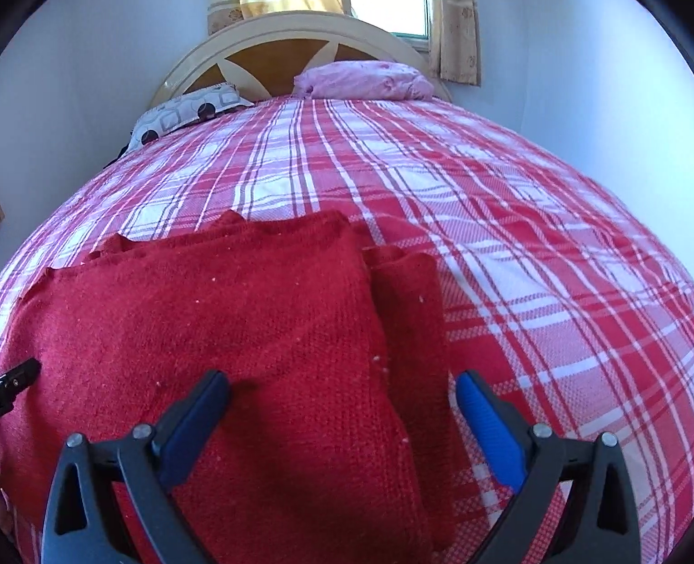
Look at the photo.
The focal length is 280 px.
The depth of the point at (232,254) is 18.0 cm.
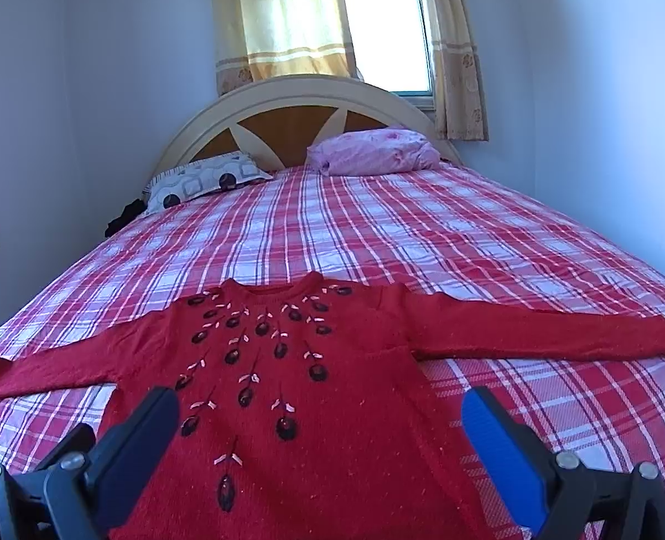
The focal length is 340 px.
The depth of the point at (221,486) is 22.3 cm.
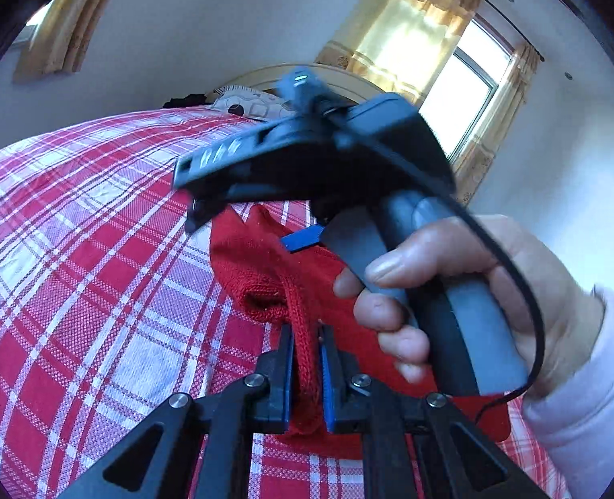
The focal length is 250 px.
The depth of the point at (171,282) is 19.4 cm.
